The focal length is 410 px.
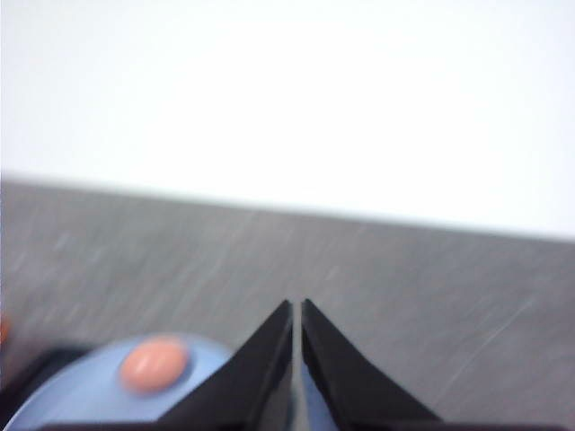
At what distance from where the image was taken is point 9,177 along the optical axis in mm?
836

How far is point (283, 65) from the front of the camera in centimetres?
65.8

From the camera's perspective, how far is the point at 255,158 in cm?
73.5

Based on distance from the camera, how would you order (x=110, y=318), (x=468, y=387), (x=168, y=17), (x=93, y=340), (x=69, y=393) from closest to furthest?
(x=69, y=393) → (x=468, y=387) → (x=93, y=340) → (x=110, y=318) → (x=168, y=17)

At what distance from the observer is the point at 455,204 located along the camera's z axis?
28.01 inches

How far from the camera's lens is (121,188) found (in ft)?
2.636

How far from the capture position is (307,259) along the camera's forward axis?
608 millimetres

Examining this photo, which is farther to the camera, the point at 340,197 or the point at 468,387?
the point at 340,197

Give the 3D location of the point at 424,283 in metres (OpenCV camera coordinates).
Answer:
(0.180, 0.096, 0.567)

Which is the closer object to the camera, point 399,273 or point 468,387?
point 468,387

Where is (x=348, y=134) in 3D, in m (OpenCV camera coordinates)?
(0.090, -0.136, 0.690)

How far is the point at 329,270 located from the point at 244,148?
0.931ft

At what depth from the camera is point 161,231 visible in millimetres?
669

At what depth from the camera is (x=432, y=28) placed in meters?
0.602

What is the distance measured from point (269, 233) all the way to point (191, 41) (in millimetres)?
338

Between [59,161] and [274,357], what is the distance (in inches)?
33.90

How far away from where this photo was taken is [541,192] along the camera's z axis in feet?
2.229

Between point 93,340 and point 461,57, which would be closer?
point 93,340

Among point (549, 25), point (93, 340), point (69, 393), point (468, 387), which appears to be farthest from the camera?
point (549, 25)

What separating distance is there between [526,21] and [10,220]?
0.856 metres

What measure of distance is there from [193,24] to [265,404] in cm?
69.3

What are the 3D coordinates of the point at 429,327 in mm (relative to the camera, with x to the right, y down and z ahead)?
(159, 134, 485)

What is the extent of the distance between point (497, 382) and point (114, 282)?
468 millimetres
